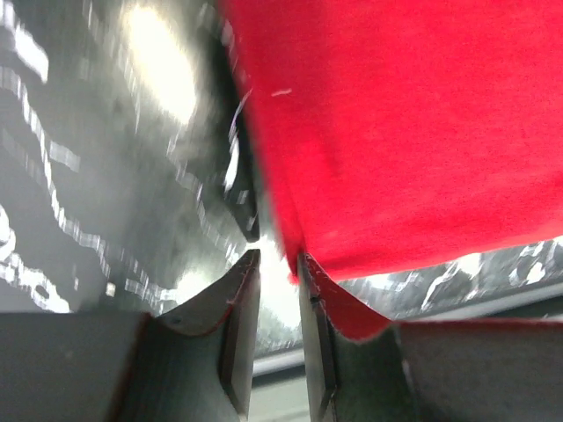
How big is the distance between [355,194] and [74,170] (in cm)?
10.6

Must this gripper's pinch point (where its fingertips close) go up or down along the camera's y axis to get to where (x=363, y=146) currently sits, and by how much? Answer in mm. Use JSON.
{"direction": "up", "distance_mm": 44}

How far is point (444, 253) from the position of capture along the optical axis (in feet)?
0.556

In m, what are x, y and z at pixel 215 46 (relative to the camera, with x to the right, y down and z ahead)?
(-0.020, -0.051, 0.104)

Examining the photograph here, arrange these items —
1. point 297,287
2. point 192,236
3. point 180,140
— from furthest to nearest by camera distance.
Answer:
point 297,287 > point 192,236 > point 180,140

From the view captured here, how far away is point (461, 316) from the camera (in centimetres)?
22.0

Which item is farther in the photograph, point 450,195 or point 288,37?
point 450,195

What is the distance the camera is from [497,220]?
155 millimetres

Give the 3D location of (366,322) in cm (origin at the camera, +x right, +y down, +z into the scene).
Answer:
(1.8, 2.3, 7.3)

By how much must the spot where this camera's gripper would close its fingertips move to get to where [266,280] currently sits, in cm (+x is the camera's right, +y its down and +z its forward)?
(-0.6, 1.3, 2.2)

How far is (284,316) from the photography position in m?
0.190

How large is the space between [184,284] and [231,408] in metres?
0.094

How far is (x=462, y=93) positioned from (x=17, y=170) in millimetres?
160

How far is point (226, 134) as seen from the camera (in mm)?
122

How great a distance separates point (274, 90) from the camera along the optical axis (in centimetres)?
11.0

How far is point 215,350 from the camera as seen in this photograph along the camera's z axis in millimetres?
60

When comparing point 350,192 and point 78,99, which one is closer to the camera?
point 78,99

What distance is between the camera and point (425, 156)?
12.9 centimetres

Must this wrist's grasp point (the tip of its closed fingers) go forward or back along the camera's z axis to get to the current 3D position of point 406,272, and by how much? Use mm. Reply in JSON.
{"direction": "forward", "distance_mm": 28}

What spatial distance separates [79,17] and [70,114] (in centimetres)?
3.1

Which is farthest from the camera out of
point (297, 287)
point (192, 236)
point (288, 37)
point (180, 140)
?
point (297, 287)

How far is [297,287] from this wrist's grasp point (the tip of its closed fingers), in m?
0.034

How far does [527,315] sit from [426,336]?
0.237 m

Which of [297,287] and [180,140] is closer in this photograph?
[180,140]

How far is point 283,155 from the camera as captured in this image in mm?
124

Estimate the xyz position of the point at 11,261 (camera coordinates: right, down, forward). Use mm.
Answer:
(-119, 21, 149)

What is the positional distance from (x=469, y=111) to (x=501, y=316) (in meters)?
0.161
